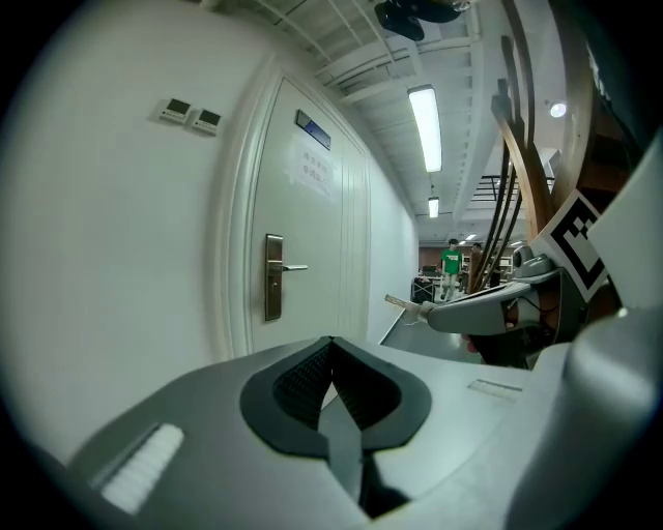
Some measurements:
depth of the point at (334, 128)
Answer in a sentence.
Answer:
It's roughly 836mm from the lens.
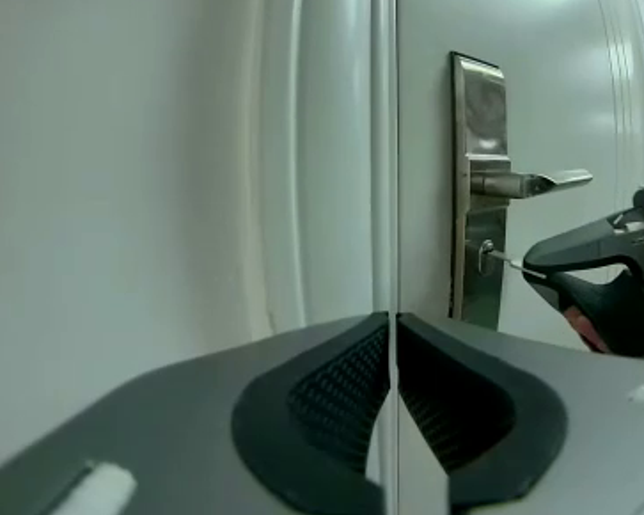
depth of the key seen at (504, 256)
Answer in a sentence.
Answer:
It's roughly 237mm from the lens.
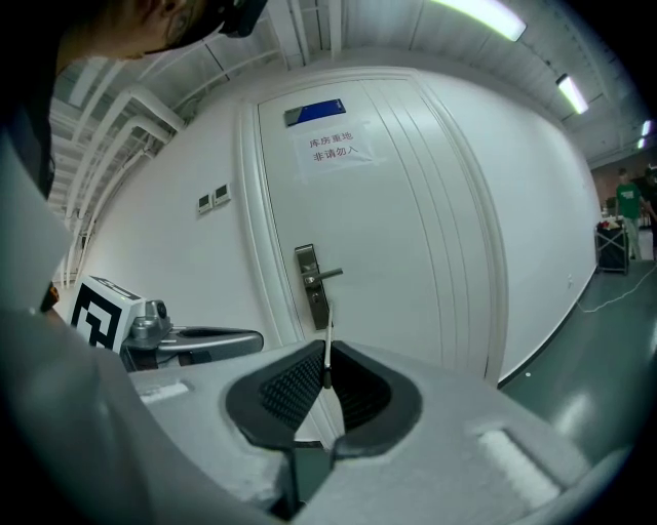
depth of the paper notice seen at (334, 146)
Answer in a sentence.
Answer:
It's roughly 548mm from the lens.
